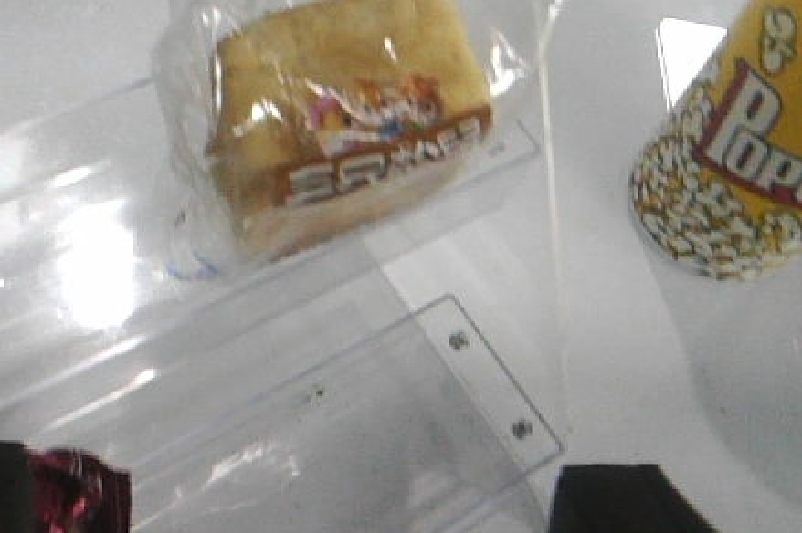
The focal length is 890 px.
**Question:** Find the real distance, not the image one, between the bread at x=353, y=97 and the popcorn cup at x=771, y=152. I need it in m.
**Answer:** 0.24 m

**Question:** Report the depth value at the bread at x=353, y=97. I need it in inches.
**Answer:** 9 in

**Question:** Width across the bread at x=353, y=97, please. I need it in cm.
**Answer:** 8 cm

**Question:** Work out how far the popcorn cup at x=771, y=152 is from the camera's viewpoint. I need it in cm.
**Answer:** 38 cm

